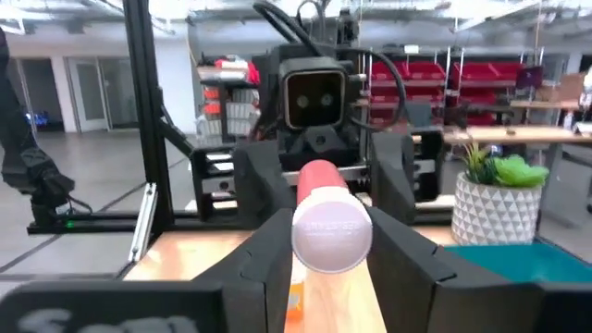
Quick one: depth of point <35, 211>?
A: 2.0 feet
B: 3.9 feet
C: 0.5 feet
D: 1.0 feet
A: 2.0 feet

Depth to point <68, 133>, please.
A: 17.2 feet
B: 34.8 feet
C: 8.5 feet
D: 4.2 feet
A: 17.2 feet

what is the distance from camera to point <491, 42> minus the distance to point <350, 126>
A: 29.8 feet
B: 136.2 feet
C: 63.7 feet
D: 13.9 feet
D: 13.9 feet

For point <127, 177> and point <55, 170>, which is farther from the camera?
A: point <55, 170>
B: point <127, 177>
B: point <127, 177>

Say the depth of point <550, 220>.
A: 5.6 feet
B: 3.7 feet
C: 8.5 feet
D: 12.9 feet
C: 8.5 feet

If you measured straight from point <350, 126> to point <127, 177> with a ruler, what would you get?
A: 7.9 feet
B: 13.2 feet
B: 13.2 feet

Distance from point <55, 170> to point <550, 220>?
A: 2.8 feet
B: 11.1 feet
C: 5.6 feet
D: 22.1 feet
B: 11.1 feet

